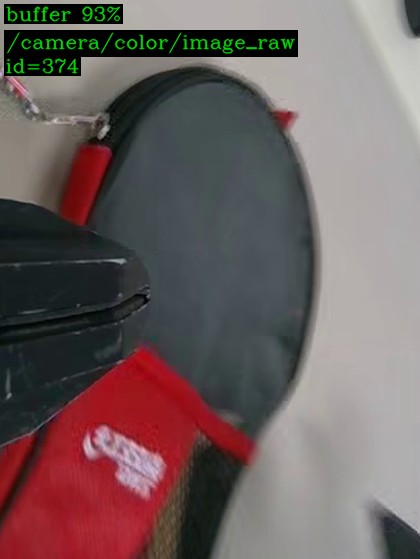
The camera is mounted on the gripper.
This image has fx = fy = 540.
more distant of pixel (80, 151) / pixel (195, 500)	Pixel (195, 500)
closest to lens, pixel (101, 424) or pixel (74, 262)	Pixel (74, 262)
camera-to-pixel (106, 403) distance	201 mm
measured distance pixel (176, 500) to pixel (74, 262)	195 mm
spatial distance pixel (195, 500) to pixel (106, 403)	78 mm
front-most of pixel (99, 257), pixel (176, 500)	Pixel (99, 257)
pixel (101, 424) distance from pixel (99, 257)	142 mm
